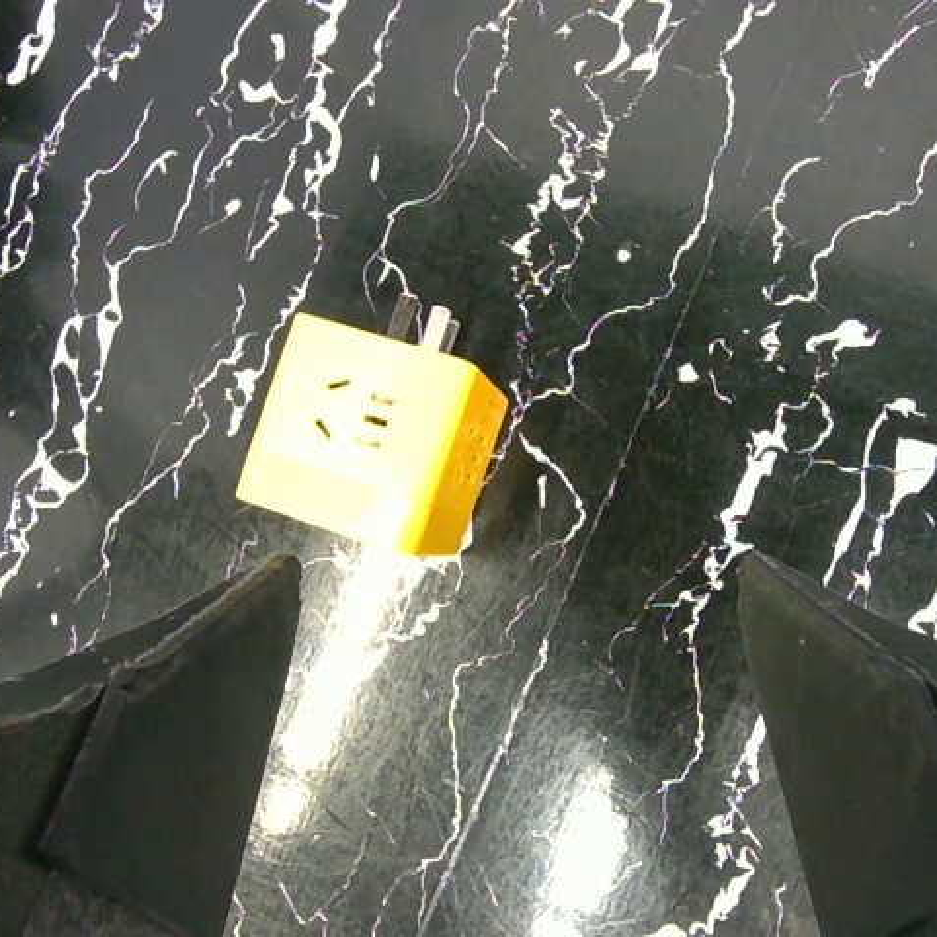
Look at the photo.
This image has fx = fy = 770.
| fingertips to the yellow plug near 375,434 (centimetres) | 8.7 |
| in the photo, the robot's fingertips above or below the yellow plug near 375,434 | below |
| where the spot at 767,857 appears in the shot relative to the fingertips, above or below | below |
